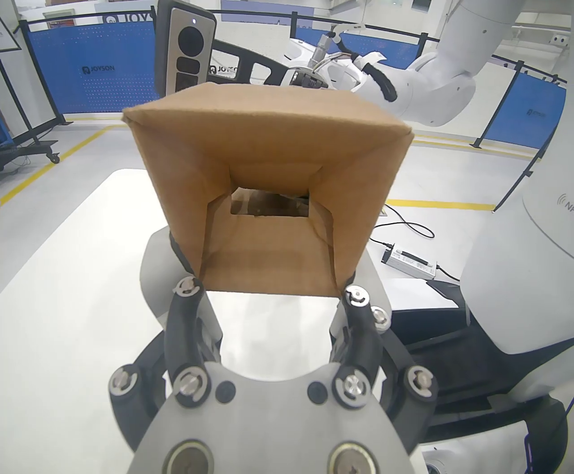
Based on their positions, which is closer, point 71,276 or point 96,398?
point 96,398

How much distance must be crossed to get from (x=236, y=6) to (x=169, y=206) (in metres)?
3.394

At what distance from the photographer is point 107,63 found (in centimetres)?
224.2

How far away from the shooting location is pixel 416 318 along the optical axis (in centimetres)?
62.7

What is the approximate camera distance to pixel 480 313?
32.5cm

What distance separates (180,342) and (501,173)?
363.7 centimetres

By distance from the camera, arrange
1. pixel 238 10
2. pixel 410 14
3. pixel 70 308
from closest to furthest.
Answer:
1. pixel 70 308
2. pixel 238 10
3. pixel 410 14

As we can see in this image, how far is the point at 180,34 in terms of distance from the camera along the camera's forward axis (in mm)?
135

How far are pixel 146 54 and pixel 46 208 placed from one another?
6.679ft

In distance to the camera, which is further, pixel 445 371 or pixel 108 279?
pixel 445 371

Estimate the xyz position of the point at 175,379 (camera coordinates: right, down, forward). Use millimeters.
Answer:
(-30, 41, 62)

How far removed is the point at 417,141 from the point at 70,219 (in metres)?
3.696

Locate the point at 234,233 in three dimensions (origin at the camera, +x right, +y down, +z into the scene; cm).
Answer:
(-1.9, -0.4, 10.4)

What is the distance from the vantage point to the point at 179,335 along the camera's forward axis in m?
0.071

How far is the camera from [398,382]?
74mm

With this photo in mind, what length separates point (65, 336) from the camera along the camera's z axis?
0.270 metres

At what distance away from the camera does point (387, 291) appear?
69.0 cm

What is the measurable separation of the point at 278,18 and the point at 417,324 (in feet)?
9.907

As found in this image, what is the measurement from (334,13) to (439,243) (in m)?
3.343

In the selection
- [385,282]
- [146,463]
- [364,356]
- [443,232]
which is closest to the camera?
[146,463]

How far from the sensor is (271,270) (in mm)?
107

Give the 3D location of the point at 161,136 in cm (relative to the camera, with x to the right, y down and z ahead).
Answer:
(-3.6, -3.3, 6.7)

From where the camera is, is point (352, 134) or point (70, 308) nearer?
point (352, 134)
